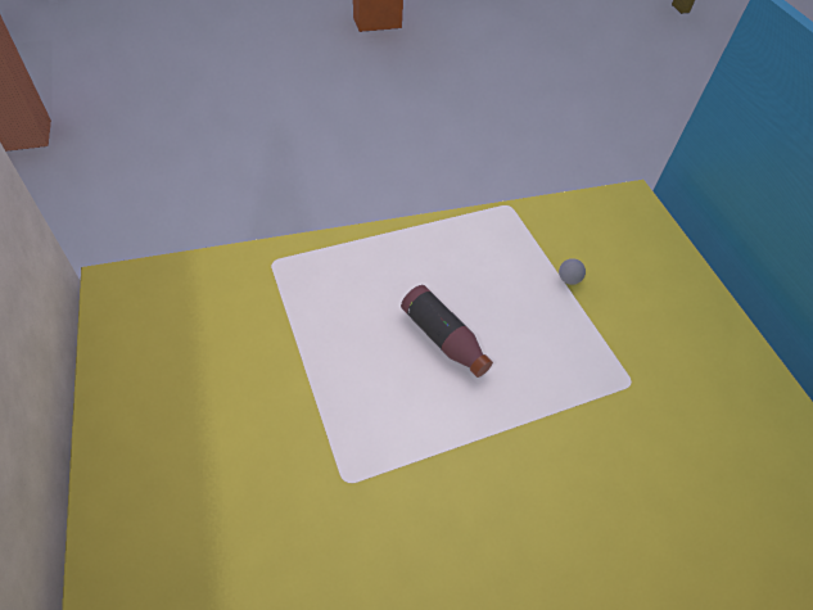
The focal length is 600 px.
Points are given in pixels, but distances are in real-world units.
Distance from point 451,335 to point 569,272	228 mm
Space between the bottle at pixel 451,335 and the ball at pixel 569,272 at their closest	188 mm
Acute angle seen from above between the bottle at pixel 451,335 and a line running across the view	51 degrees
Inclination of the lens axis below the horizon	53 degrees
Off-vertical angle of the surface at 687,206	0 degrees
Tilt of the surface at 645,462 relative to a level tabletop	0 degrees
